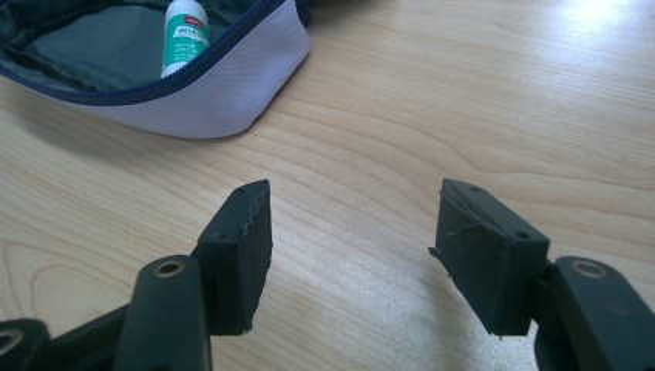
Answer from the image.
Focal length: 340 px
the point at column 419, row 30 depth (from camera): 205 mm
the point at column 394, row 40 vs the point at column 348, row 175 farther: the point at column 394, row 40
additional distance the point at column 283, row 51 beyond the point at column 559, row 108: 28 mm
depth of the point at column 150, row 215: 150 mm
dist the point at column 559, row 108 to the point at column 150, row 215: 191 mm
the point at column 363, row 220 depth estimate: 133 mm
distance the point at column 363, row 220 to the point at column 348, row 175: 24 mm
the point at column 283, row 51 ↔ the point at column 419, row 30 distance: 87 mm
